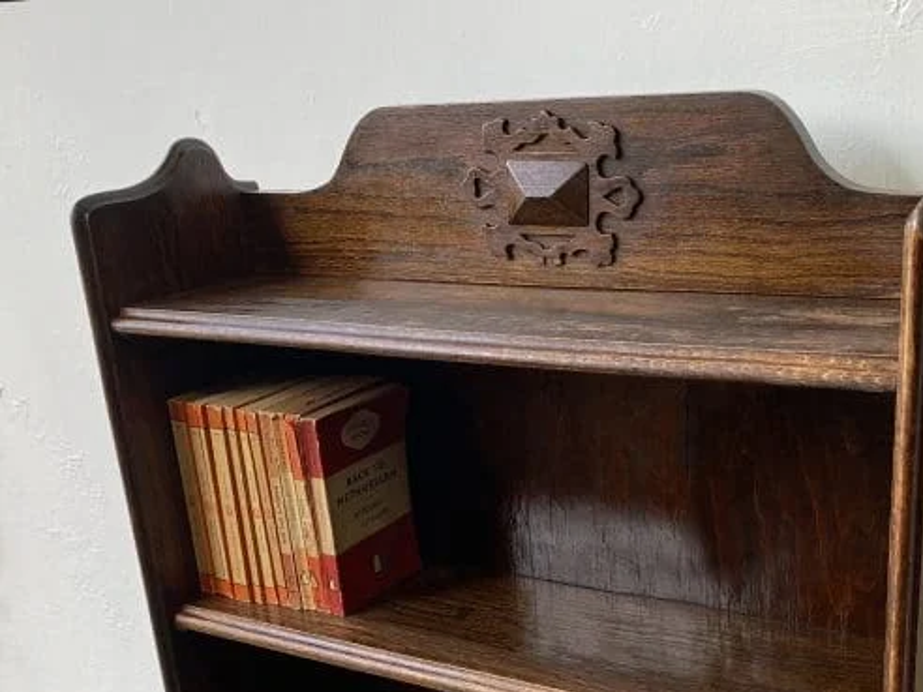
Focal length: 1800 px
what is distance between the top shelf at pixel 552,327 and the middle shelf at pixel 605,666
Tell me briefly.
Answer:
Roughly 0.29 m.
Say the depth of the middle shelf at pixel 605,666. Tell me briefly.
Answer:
Estimated at 1.45 m.
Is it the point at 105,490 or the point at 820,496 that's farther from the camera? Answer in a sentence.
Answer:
The point at 105,490 is farther.
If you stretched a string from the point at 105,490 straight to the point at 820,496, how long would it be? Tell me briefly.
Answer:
approx 0.89 m
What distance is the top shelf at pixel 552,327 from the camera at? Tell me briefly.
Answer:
Estimated at 1.35 m.
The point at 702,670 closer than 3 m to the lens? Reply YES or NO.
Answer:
YES
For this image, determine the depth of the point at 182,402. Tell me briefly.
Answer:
Somewhere near 1.55 m.
